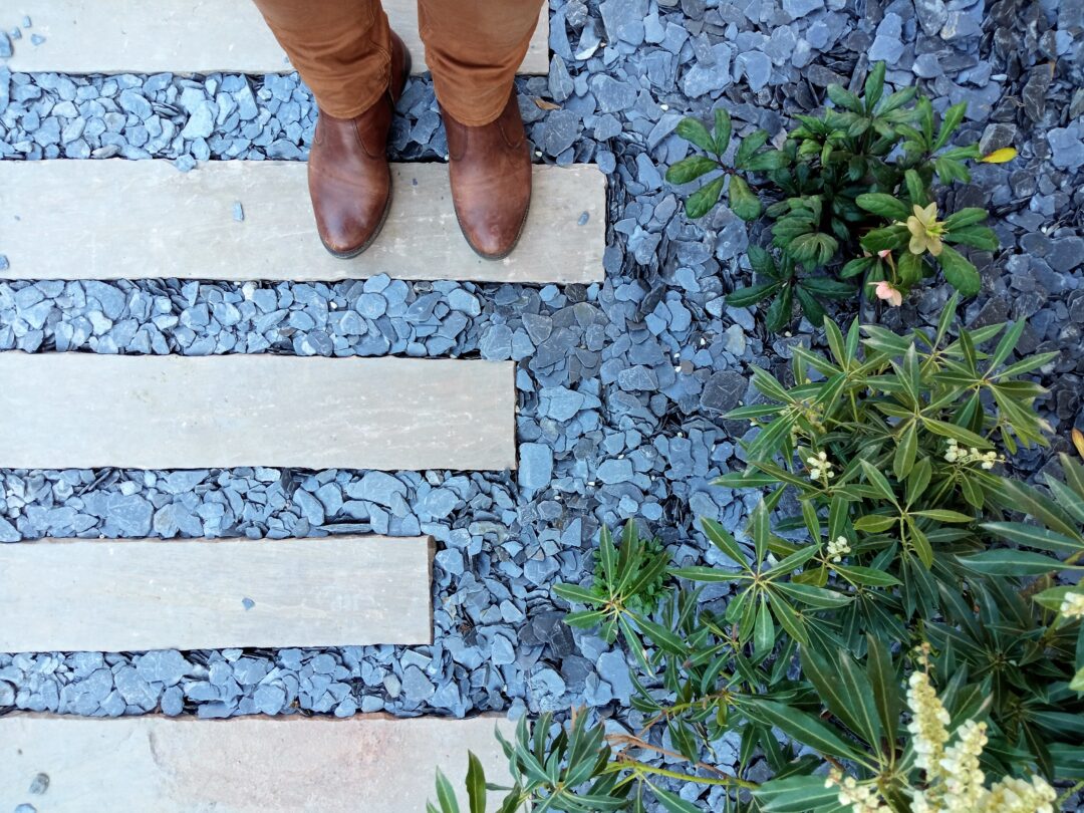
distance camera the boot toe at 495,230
130 centimetres.

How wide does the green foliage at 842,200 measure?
39 centimetres.

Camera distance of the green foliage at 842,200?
122 centimetres.

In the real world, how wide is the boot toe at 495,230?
8 centimetres.

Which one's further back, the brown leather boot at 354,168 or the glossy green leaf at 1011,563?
The brown leather boot.

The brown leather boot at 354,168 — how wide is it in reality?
11 centimetres.

